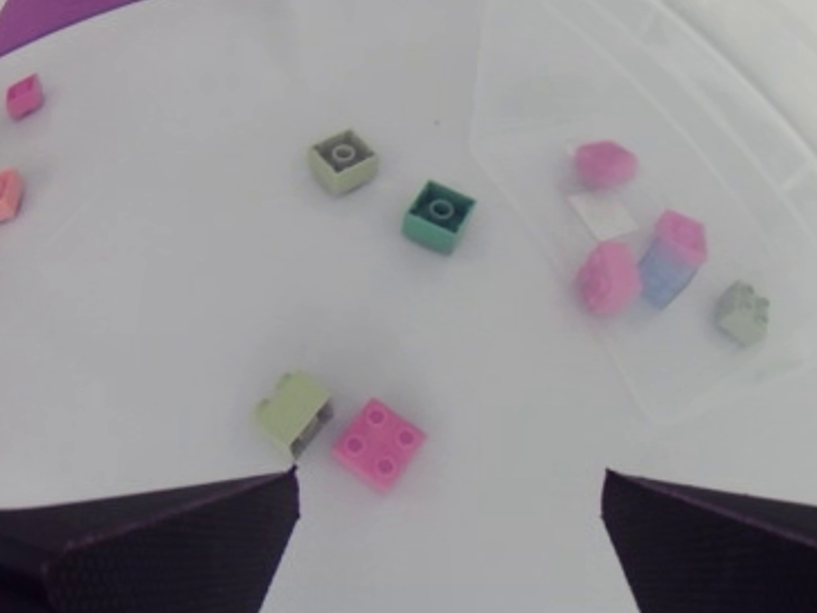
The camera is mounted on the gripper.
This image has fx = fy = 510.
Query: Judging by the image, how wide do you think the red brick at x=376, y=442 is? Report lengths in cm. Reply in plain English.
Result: In reality, the red brick at x=376, y=442 is 3.1 cm wide.
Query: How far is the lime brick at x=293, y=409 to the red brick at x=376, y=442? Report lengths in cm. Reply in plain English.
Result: The distance of the lime brick at x=293, y=409 from the red brick at x=376, y=442 is about 4.0 cm.
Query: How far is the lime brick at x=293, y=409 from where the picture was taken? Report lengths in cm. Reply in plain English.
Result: Along the camera's viewing axis, the lime brick at x=293, y=409 is 20.9 cm out.
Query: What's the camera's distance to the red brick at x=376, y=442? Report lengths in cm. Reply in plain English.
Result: The z-distance from the camera to the red brick at x=376, y=442 is 22.3 cm.
